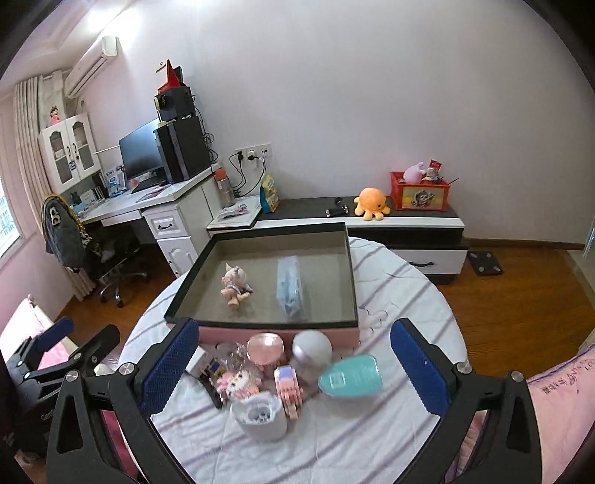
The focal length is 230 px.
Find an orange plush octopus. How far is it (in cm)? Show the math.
Location: (370, 202)
Opposite edges: (371, 187), (372, 217)
Apparent span = sqrt((372 - 371)^2 + (217 - 187)^2) = 30 px
True span: about 15.2 cm
Distance = focal length * true span / apparent span = 230 * 15.2 / 30 = 116.5 cm
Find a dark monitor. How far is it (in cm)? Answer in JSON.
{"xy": [139, 150], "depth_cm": 126.3}
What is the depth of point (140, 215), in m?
1.118
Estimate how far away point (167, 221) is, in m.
1.111
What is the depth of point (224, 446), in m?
0.185
